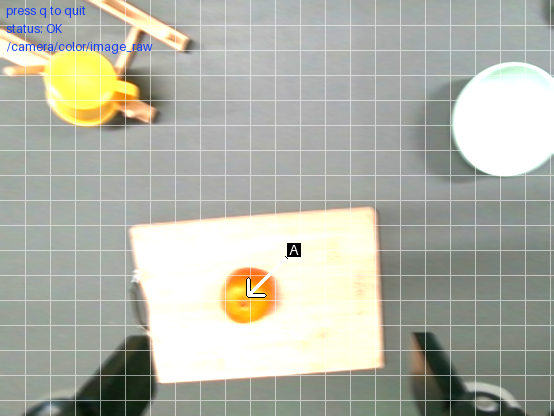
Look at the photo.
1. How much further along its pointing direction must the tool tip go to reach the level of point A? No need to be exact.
39 cm ahead.
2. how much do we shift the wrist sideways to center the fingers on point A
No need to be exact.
Best guess: 7 cm left.
